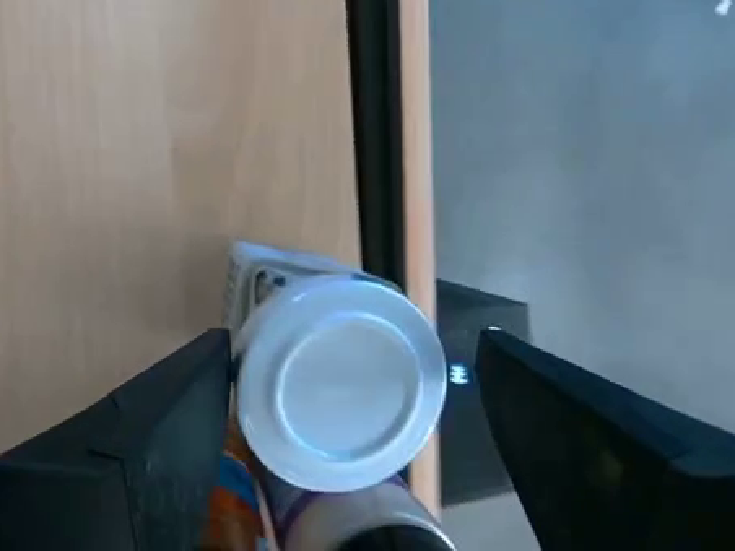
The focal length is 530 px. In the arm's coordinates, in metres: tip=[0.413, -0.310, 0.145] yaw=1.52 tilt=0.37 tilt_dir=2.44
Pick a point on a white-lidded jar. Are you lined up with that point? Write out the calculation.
White-lidded jar: at (340, 382)
Going straight down, the gripper lands at: (353, 350)
Gap right in the image ≈ -0.004 m
Gap up in the image ≈ -0.005 m
Image right, in the arm's axes = (cos(yaw), sin(yaw)) = (cos(1.52), sin(1.52)) = (0.051, 0.999)
Image up, in the arm's axes = (-sin(yaw), cos(yaw)) = (-0.999, 0.051)
Move = gap right * image right + gap up * image up = -0.004 * (0.051, 0.999) + (-0.005) * (-0.999, 0.051) = (0.005, -0.004) m
New position = tip + move = (0.413, -0.310) + (0.005, -0.004) = (0.418, -0.314) m
Length of the move = sqrt(0.005^2 + (-0.004)^2) = 0.006 m
Lined up (within 0.02 m)? 0.006 < 0.02, so yes
